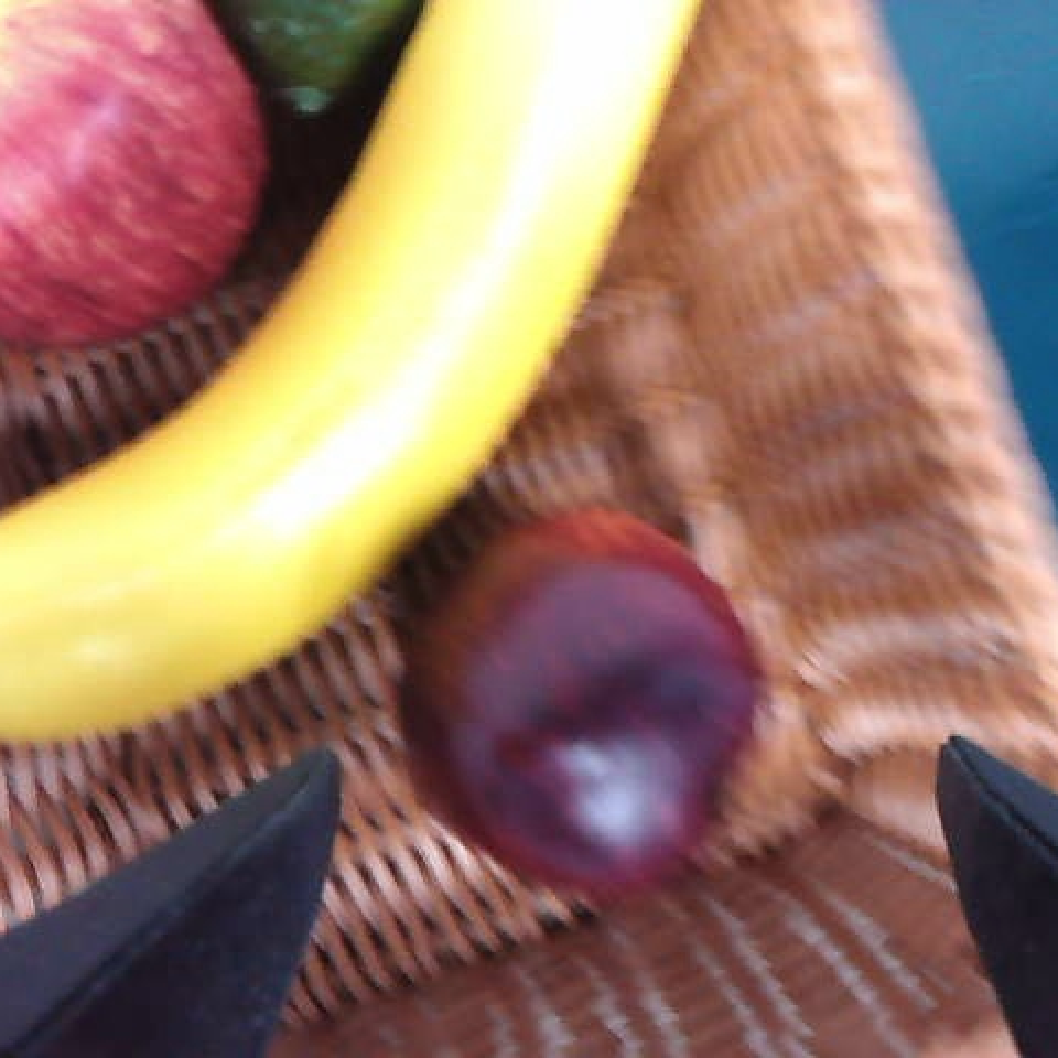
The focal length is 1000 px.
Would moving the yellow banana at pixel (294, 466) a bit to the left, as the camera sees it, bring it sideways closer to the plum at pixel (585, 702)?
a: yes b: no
b: no

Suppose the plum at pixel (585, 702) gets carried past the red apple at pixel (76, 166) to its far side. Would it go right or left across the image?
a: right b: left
b: left

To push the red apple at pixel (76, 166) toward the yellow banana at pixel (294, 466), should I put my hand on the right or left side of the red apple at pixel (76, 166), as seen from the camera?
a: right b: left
b: left

